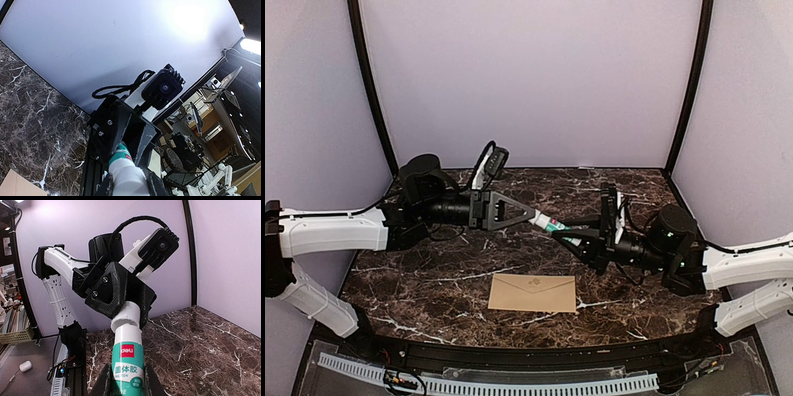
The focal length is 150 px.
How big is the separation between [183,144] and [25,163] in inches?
140.24

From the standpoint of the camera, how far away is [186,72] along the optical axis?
2.332ft

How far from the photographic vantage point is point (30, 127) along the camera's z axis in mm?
376

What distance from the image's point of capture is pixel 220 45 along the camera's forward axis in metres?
0.656

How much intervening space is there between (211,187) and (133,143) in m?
0.946

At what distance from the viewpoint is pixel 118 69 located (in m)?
0.675

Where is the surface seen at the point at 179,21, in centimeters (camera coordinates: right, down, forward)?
(22.8, -35.2, 59.6)

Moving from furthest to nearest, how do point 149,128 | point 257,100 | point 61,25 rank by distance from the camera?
point 257,100 → point 61,25 → point 149,128

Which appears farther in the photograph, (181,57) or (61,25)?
(181,57)

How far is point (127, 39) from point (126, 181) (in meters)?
0.622

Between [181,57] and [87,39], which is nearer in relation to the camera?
[87,39]

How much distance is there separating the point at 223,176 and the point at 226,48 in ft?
2.504

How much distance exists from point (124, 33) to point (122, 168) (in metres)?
0.609

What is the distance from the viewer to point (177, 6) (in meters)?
0.564

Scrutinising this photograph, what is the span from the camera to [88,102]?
28.95 inches

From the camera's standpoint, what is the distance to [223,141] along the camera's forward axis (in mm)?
4500

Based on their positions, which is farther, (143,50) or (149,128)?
(143,50)

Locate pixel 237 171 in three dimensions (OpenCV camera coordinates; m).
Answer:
(1.839, 1.238, 1.859)

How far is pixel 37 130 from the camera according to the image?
39.3 cm

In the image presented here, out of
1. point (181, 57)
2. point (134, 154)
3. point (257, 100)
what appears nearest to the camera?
point (134, 154)

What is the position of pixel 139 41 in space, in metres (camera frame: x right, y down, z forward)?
(0.043, -0.249, 0.629)

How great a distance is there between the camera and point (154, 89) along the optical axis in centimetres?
18.8

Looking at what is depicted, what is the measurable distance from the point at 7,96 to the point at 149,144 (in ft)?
1.500
